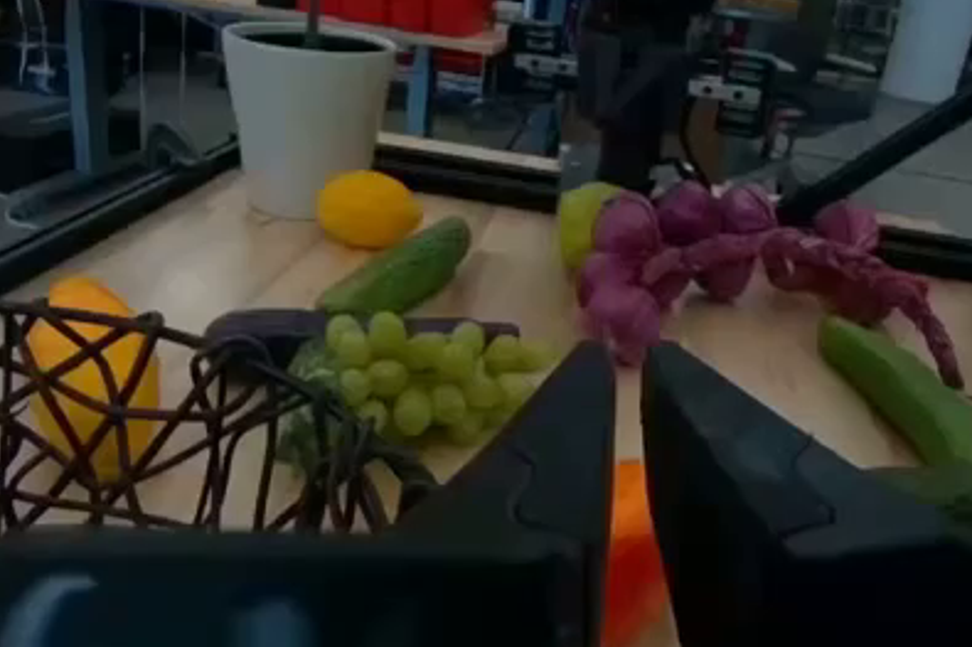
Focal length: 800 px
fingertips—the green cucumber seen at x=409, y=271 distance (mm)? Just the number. 424
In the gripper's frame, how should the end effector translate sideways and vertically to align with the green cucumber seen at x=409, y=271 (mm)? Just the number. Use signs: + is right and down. [-113, 138]
